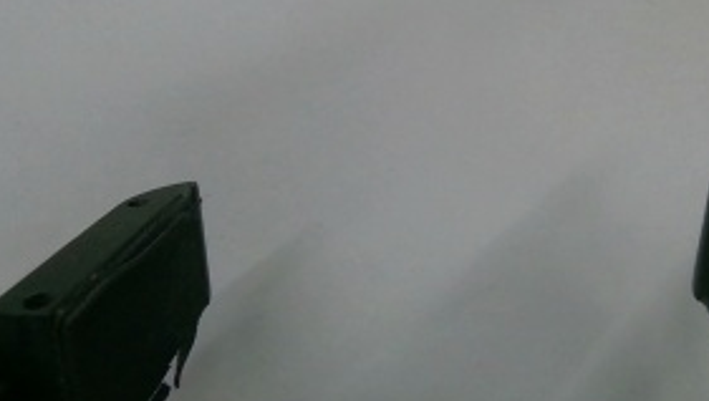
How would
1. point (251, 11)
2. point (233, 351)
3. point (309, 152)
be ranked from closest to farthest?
point (233, 351)
point (309, 152)
point (251, 11)

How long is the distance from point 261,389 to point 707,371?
90 mm

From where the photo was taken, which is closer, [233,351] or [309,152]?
[233,351]

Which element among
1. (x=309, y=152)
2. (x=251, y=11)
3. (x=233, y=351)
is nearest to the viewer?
(x=233, y=351)

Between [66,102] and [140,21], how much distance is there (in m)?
0.030

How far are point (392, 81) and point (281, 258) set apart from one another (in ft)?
0.179

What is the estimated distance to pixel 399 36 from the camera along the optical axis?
0.149 metres

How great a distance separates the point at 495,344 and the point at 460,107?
5.9 cm

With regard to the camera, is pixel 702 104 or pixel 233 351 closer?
pixel 233 351

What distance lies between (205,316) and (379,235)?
4.0 cm

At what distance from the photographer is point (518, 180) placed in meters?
0.128

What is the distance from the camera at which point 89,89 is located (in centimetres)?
14.4

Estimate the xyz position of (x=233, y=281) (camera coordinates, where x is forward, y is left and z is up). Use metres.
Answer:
(0.120, 0.026, -0.017)

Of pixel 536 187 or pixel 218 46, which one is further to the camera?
pixel 218 46

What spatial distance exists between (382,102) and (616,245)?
0.216ft

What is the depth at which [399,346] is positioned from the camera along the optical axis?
11.2 cm

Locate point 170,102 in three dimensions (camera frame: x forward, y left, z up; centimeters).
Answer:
(14.2, 4.7, 2.5)

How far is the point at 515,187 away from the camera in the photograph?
5.01 inches

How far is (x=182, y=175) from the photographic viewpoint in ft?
0.433

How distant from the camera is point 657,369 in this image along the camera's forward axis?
10.8cm

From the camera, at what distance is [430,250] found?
12.1 centimetres

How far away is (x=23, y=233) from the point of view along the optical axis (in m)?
0.127

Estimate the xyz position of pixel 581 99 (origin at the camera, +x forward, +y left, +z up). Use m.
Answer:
(0.138, -0.059, 0.026)
